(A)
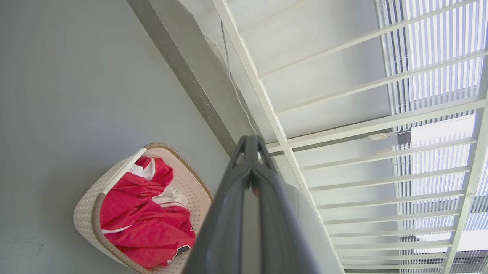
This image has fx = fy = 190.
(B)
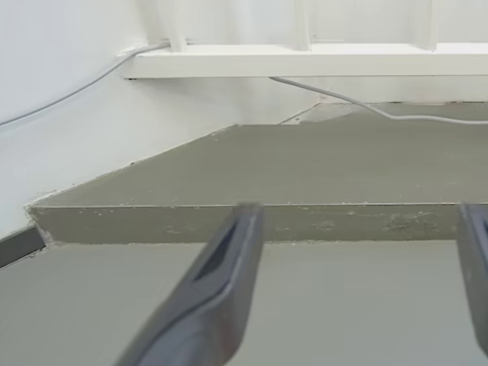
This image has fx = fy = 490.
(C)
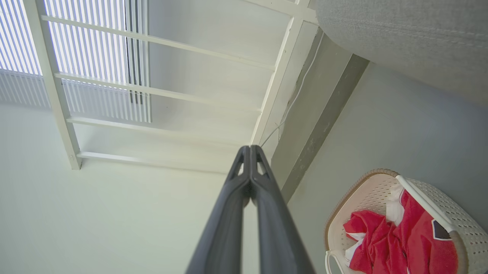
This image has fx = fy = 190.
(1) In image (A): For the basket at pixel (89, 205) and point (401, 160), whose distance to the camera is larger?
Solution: point (401, 160)
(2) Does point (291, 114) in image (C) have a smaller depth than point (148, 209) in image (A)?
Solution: nope
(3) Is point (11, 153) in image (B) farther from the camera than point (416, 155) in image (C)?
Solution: yep
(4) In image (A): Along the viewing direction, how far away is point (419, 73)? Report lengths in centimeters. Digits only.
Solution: 65.5
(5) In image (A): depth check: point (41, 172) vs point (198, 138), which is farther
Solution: point (198, 138)
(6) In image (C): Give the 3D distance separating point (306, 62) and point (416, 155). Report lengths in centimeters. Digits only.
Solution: 64.3
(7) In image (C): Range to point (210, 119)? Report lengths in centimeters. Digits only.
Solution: 107.7
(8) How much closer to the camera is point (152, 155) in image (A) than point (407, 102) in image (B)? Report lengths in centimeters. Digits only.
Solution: 52.0
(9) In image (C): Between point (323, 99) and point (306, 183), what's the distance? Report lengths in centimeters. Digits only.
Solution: 38.5
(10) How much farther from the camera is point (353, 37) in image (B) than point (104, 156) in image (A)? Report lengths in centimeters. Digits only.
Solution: 49.1
